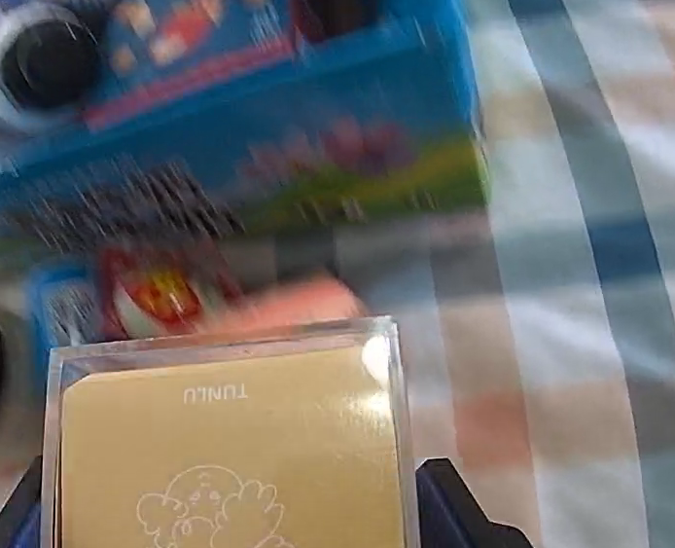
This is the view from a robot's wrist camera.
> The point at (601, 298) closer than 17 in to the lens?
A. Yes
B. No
A. Yes
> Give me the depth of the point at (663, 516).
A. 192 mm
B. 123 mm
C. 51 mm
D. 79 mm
A. 192 mm
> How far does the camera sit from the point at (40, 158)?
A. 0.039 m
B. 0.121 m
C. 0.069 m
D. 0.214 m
D. 0.214 m
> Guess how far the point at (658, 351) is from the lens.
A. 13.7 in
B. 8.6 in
B. 8.6 in
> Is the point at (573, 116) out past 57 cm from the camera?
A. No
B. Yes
A. No
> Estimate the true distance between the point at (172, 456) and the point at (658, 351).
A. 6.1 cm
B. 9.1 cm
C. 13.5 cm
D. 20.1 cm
D. 20.1 cm
